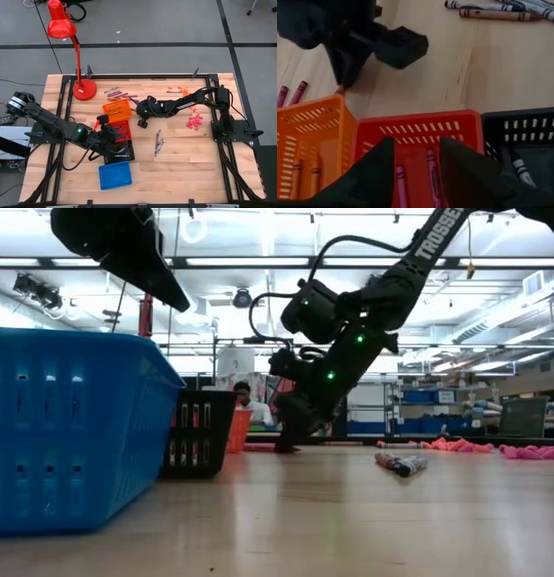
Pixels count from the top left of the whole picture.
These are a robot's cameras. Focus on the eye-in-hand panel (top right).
| the red tray at column 419, row 132 camera depth (cm) | 24.6 |
| distance from camera to the spot at pixel column 336, row 110 (cm) | 27.8 |
| depth to the spot at pixel column 356, row 166 (cm) | 7.5 |
| the spot at pixel column 460, row 79 vs the spot at pixel column 473, row 139 closest | spot at pixel column 473, row 139 |
